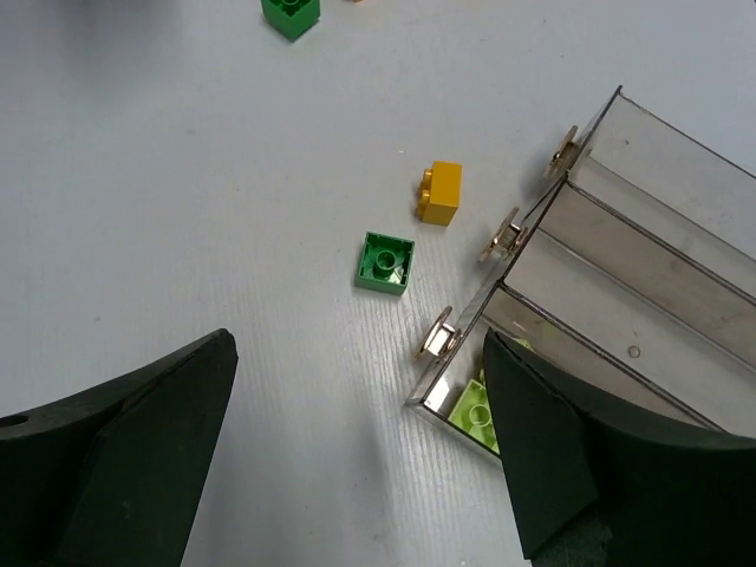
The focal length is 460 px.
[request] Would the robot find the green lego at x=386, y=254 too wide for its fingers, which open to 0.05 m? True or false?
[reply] False.
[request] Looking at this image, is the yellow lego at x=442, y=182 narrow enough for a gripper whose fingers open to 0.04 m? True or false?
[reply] True.
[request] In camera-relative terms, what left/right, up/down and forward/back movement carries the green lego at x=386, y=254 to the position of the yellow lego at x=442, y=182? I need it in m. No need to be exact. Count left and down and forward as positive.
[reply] (-0.04, -0.05, +0.00)
